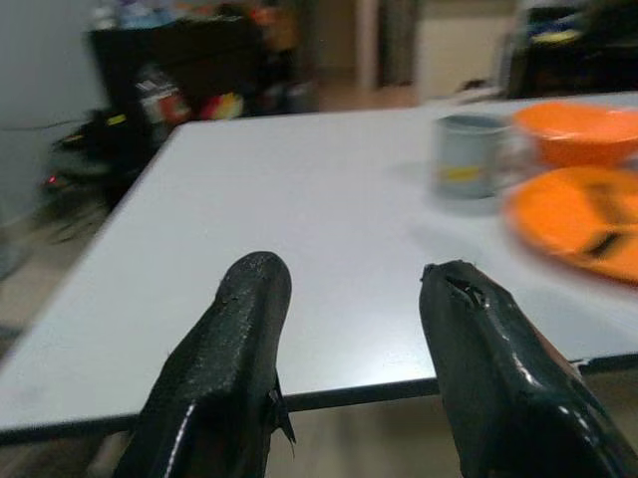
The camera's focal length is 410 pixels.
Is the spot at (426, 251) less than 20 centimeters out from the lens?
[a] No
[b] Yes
a
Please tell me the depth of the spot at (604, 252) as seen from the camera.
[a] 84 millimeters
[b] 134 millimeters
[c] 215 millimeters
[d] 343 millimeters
d
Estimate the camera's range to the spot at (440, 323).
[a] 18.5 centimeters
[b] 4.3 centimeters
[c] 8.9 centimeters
c
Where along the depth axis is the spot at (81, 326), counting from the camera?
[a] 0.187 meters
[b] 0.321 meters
b
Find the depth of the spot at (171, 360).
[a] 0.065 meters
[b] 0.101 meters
a
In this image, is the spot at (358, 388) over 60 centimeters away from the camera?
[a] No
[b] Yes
a
